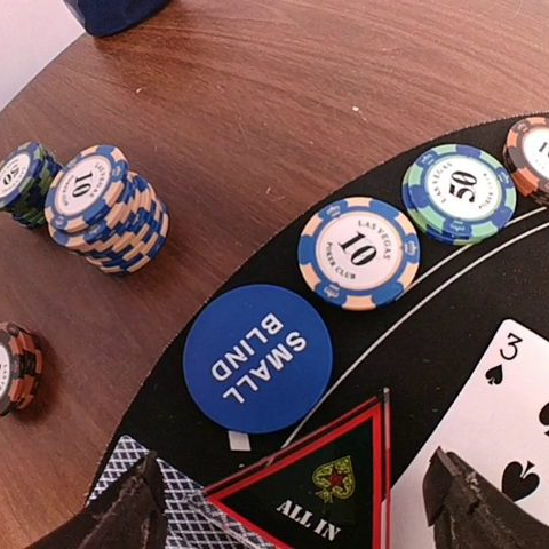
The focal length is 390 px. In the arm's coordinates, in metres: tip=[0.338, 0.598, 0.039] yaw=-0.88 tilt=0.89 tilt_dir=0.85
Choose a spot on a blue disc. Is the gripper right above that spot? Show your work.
Blue disc: at (259, 343)
Going straight down, the gripper lands at: (305, 476)
Offset right in the picture ≈ -0.013 m
Offset up in the picture ≈ 0.041 m
Picture right, in the arm's axes = (cos(yaw), sin(yaw)) = (cos(-0.88), sin(-0.88)) = (0.637, -0.771)
Picture up, in the arm's axes = (-sin(yaw), cos(yaw)) = (0.771, 0.637)
Move = offset right × picture right + offset up × picture up = -0.013 × (0.637, -0.771) + 0.041 × (0.771, 0.637) = (0.023, 0.036) m
New position = tip + move = (0.338, 0.598) + (0.023, 0.036) = (0.361, 0.634) m
Distance to move = √(0.023² + 0.036²) = 0.043 m
Lined up (within 0.02 m)? 0.043 ≥ 0.02, so no
